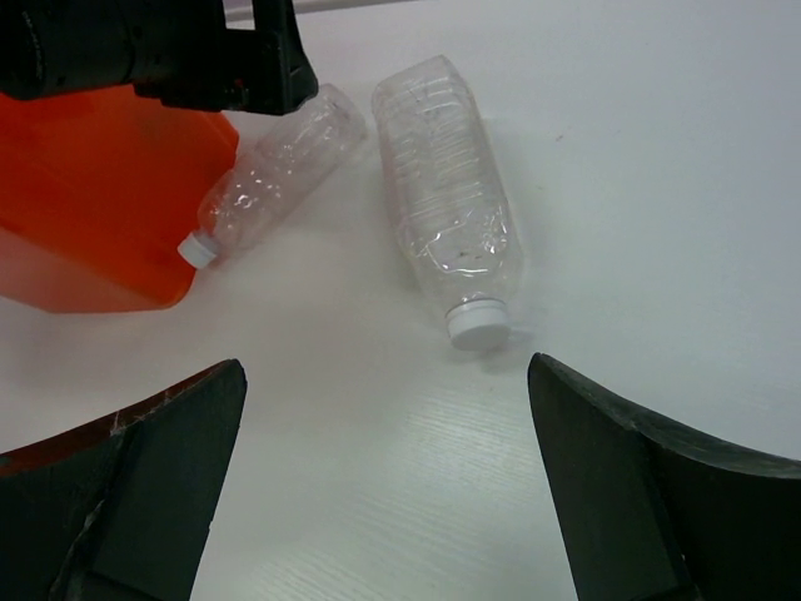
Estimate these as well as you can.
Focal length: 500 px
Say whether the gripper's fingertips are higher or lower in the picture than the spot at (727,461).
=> higher
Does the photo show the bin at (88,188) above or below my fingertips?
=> above
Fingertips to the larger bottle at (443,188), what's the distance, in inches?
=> 8
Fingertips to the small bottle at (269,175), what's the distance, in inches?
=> 14
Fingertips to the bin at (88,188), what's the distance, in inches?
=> 14
